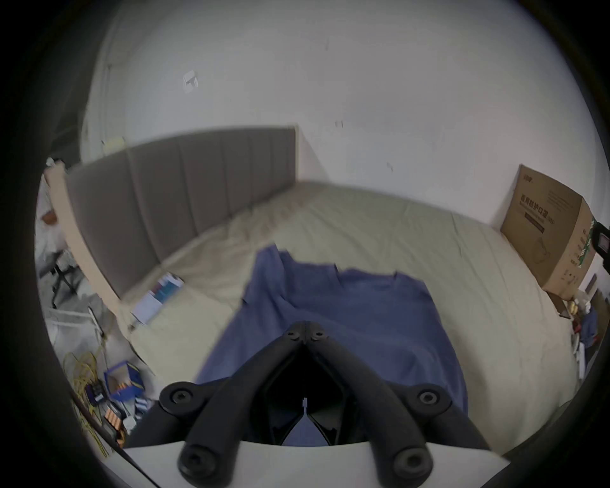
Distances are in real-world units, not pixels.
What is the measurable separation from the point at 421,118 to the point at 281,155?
82.1 cm

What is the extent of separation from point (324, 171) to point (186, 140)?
0.864 m

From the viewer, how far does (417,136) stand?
763 mm

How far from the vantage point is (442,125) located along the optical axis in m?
0.661

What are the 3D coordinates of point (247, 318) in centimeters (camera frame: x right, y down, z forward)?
(-10.8, 13.8, 30.5)

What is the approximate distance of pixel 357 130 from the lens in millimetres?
884

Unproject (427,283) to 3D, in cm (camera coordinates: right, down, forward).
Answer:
(31.3, 9.9, 38.9)

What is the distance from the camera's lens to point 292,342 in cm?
8.4

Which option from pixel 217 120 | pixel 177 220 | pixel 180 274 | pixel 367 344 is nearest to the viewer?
pixel 367 344

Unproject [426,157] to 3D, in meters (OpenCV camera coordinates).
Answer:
(0.696, -0.502, 0.802)

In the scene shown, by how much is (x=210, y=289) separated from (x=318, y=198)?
0.645 meters

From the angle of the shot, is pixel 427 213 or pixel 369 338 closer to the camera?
pixel 369 338

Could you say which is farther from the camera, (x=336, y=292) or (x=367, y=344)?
(x=336, y=292)

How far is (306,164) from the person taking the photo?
110.9cm

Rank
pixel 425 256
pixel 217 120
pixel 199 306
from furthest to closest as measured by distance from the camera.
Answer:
pixel 217 120
pixel 425 256
pixel 199 306

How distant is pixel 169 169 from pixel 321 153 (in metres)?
0.896

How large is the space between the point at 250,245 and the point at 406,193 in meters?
0.956

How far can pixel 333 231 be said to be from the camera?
1.915 ft

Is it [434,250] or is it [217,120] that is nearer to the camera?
[434,250]

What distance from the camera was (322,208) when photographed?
73.9 centimetres

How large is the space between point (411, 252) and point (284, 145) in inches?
32.25

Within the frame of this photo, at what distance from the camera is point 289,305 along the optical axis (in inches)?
13.00

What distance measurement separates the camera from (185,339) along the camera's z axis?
0.253 meters
